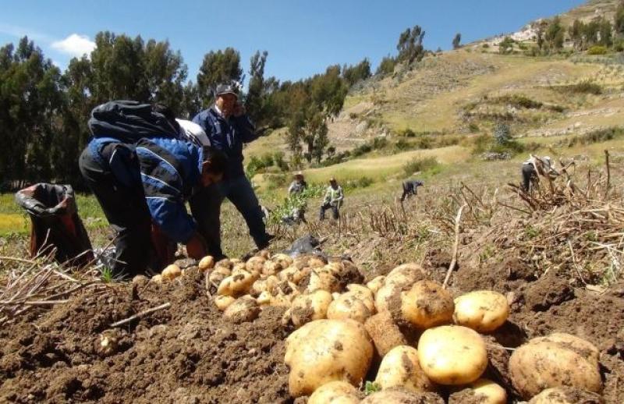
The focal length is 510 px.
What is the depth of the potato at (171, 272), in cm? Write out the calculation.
Opposite edges: (162, 277), (179, 267)
True size: about 13.5 cm
Apparent size = sqrt((179 - 162)^2 + (277 - 267)^2) = 20 px
Depth = focal length * true size / apparent size = 510 * 13.5 / 20 = 344.2 cm
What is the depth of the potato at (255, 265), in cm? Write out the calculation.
Opposite edges: (245, 263), (264, 263)
True size: about 12.4 cm
Apparent size = 264 - 245 = 19 px
Depth = focal length * true size / apparent size = 510 * 12.4 / 19 = 332.8 cm
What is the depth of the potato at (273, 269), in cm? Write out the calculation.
Opposite edges: (262, 268), (282, 268)
True size: about 12.6 cm
Apparent size = 282 - 262 = 20 px
Depth = focal length * true size / apparent size = 510 * 12.6 / 20 = 321.3 cm
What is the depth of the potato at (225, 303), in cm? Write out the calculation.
Opposite edges: (213, 300), (235, 300)
True size: about 11.9 cm
Apparent size = 235 - 213 = 22 px
Depth = focal length * true size / apparent size = 510 * 11.9 / 22 = 275.9 cm
